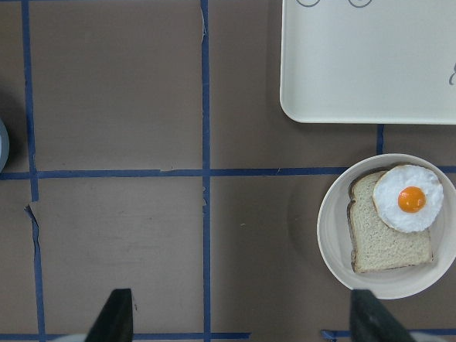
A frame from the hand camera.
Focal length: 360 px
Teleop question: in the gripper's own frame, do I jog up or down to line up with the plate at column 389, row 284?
down

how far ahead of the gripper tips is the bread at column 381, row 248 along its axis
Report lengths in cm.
32.0

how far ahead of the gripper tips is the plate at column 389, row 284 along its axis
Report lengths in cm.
32.4

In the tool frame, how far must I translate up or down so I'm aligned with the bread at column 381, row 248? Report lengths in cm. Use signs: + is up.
-8.7

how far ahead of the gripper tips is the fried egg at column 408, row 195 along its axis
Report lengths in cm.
31.2

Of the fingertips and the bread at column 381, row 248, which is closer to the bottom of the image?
the fingertips

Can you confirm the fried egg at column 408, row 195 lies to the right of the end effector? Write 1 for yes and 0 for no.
1

